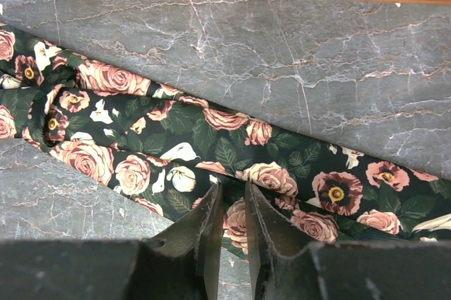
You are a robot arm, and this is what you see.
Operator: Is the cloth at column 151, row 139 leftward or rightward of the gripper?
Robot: left
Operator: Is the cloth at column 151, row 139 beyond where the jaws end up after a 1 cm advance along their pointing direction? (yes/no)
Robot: yes
